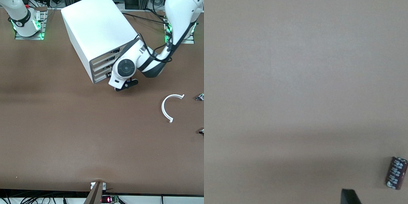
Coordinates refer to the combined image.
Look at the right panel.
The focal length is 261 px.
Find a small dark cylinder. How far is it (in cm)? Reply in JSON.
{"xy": [396, 172], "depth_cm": 52.4}
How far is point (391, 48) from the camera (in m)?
0.53
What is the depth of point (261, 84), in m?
0.56
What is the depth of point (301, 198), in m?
0.57
